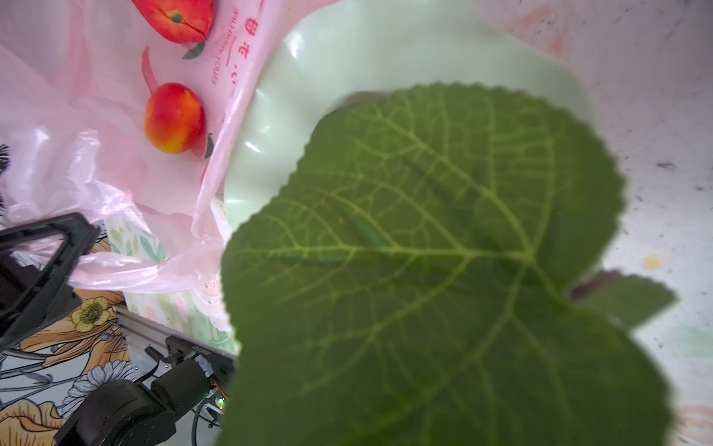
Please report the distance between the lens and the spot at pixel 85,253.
Estimated at 17.1cm.
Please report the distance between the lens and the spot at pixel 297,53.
Estimated at 14.8cm.
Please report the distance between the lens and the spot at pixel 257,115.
Estimated at 16.6cm.
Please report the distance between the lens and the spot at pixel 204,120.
Estimated at 27.6cm.
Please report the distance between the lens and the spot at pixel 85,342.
Estimated at 50.9cm.
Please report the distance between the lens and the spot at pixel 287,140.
Estimated at 18.2cm.
